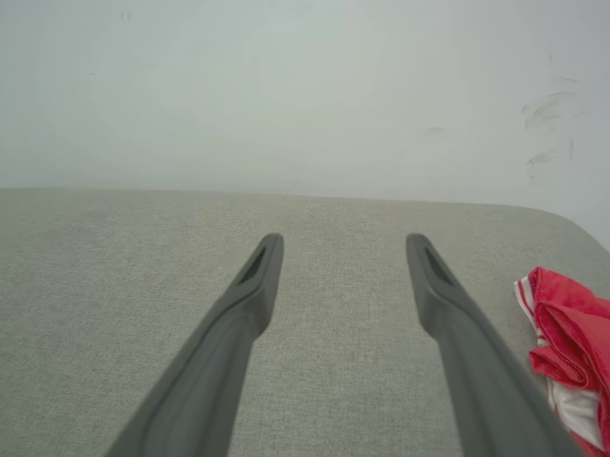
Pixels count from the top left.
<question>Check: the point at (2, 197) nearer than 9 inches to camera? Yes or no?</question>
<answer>No</answer>
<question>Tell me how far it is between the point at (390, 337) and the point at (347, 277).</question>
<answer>3.2 inches</answer>
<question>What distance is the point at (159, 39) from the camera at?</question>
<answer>21.9 inches</answer>
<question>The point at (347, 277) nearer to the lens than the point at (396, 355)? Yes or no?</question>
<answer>No</answer>
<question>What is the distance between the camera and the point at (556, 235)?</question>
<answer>14.9 inches</answer>
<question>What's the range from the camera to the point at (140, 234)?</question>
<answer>16.1 inches</answer>
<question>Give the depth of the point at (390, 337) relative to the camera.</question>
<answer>10.1 inches</answer>
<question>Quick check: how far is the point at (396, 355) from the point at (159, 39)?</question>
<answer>24.5 inches</answer>
